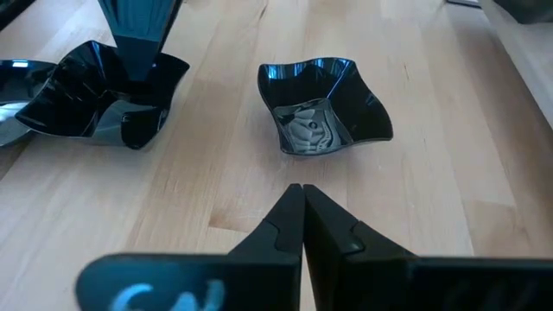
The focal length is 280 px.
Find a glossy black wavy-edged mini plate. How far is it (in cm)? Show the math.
Pixel: (327, 111)
Endpoints: (272, 113), (372, 92)
Apparent size = √((372 − 272)² + (113 − 92)²) = 102 px
True size ≈ 8.3 cm
Depth = focal length × true size / apparent size = 280 × 8.3 / 102 = 22.8 cm
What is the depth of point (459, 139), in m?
0.270
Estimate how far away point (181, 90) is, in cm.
26.1
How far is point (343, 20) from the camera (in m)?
0.343
